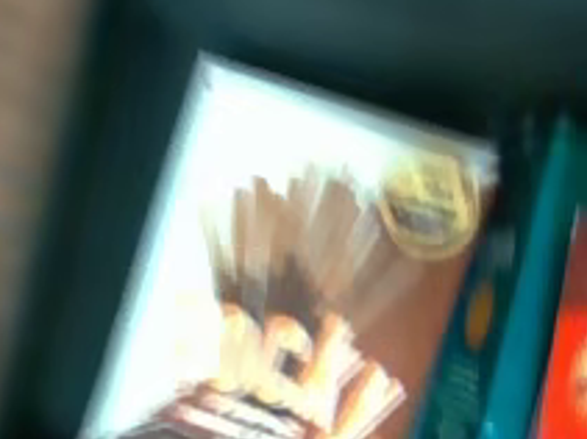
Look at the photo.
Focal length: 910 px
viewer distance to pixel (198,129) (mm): 231
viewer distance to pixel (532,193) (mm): 229
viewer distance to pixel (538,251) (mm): 225
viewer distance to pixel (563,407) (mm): 192
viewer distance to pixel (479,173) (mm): 239
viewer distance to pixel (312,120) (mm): 235
